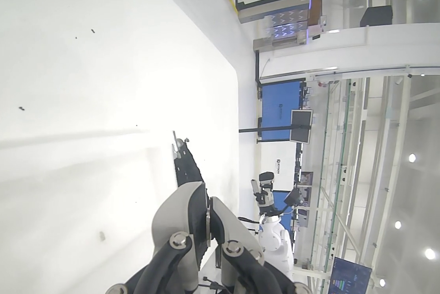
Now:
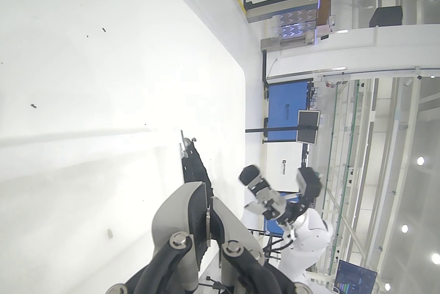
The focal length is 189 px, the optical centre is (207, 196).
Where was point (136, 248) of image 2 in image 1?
[131, 249]
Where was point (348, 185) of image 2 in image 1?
[342, 183]
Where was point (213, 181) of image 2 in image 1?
[207, 181]
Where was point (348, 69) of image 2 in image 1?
[339, 68]
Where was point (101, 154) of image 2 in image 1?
[93, 156]
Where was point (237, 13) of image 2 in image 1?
[229, 13]
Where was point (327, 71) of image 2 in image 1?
[318, 71]
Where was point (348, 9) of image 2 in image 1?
[339, 9]
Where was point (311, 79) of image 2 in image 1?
[304, 79]
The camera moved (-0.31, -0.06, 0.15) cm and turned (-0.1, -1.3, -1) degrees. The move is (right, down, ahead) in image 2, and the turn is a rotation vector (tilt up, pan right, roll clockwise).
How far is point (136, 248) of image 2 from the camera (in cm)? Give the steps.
In image 1: (131, 249)
Lens distortion: small
Corrected for the turn = (131, 249) rotated by (0.1, 1.3, 1) degrees = (135, 247)
Parallax in x = 135 - 136 = -1 px, too small to triangulate
Depth ≈ 25.6 cm
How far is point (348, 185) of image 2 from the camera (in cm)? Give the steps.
In image 1: (342, 183)
Lens distortion: too large to triangulate
Depth ≈ 460.6 cm
